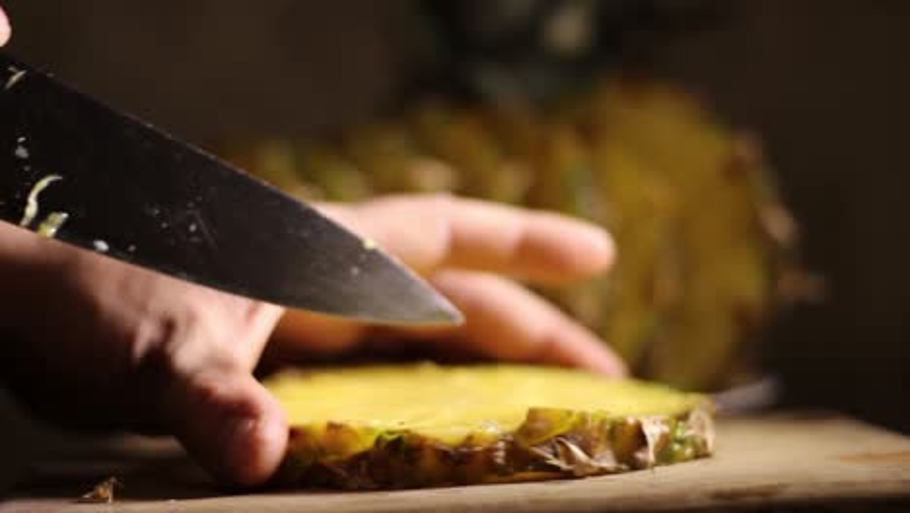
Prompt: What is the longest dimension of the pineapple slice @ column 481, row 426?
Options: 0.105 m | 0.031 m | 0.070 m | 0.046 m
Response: 0.105 m

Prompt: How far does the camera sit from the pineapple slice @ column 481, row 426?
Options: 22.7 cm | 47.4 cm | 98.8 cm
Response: 47.4 cm

